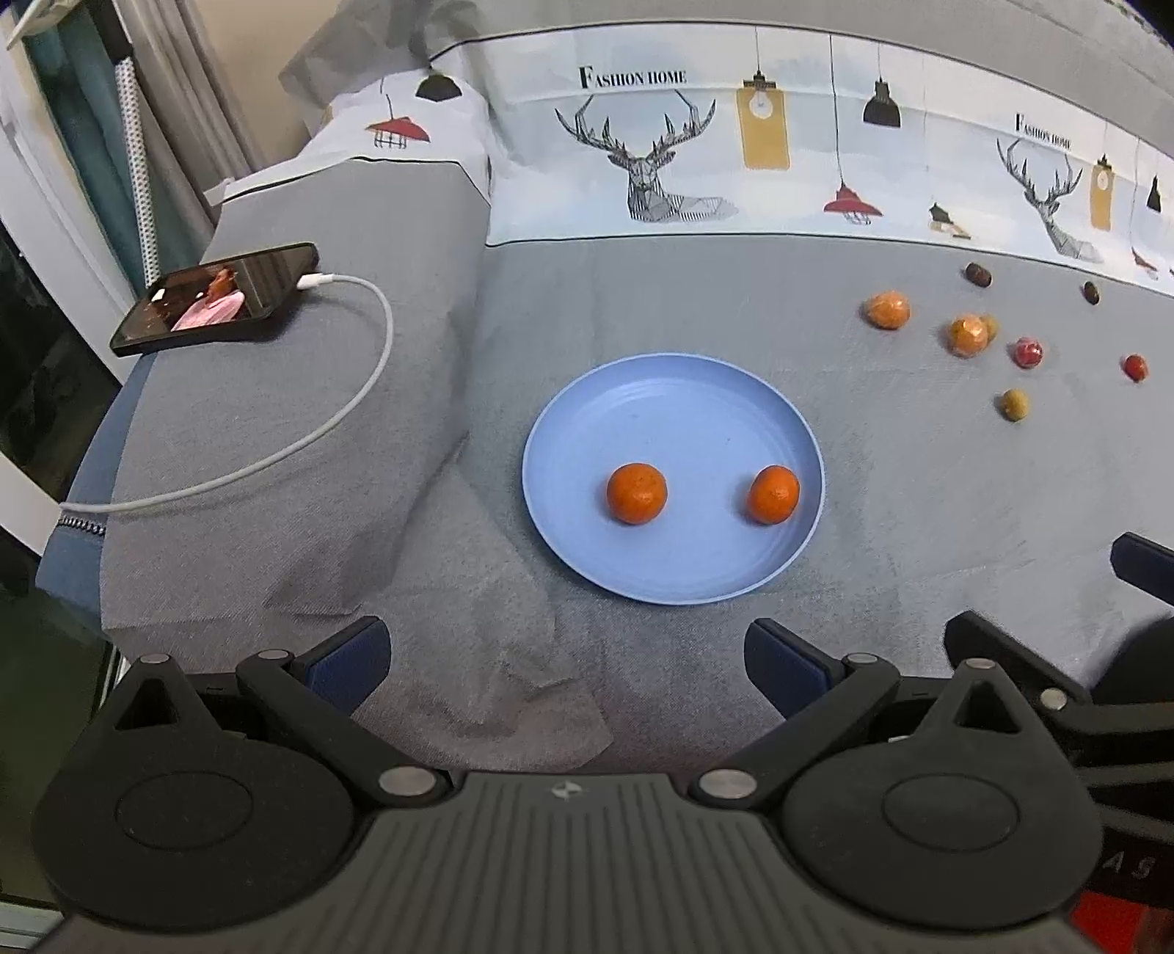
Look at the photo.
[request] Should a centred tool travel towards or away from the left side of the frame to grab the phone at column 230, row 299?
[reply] towards
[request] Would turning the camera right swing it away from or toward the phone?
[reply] away from
